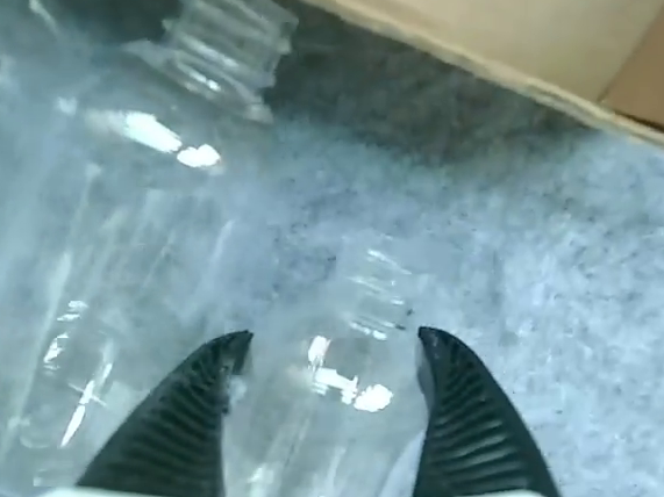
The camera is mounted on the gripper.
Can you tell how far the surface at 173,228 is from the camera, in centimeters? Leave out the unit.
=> 12.3
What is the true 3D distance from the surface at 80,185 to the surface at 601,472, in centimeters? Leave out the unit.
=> 15.2
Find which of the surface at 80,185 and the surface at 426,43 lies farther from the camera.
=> surface at 80,185
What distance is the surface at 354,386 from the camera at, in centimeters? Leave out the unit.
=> 13.6
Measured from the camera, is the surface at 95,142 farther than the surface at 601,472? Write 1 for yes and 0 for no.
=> 0
